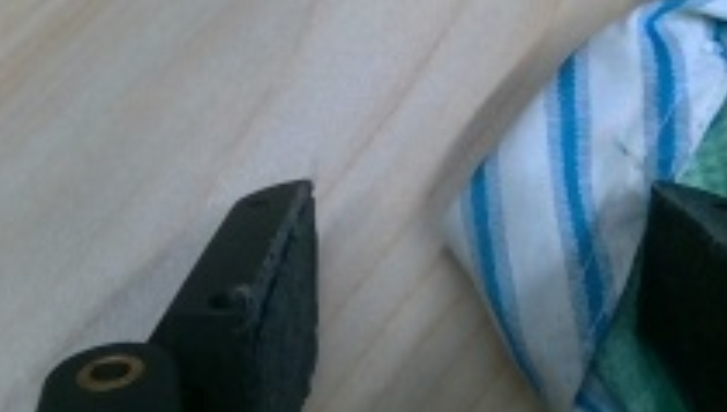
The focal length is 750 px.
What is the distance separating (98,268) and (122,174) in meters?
0.015

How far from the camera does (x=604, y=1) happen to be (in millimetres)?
134

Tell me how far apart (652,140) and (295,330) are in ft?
0.182

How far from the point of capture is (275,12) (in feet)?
0.424

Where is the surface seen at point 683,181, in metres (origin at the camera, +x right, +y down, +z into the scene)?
(0.043, -0.003, 0.097)

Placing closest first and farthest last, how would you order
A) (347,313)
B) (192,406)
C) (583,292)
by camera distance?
(192,406), (583,292), (347,313)

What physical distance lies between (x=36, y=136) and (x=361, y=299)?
0.185ft

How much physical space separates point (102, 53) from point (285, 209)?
0.055 metres

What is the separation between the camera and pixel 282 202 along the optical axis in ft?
0.299

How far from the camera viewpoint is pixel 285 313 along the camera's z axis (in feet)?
0.268

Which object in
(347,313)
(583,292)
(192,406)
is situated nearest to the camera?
(192,406)

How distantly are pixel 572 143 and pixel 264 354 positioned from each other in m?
0.055

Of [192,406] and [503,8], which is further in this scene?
[503,8]

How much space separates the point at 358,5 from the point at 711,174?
66 millimetres

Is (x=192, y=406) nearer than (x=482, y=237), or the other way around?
(x=192, y=406)

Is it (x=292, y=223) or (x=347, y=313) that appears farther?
(x=347, y=313)

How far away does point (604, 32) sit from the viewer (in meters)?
0.108

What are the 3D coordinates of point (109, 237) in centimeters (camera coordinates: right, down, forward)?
(-3.8, 0.5, 11.5)

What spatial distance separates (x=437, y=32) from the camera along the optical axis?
13.0 cm

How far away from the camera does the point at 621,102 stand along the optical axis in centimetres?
10.4

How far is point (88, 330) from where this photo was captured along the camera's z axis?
0.110 meters

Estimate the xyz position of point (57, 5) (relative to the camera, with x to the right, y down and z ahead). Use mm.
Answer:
(-50, -33, 127)

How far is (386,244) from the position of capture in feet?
0.383
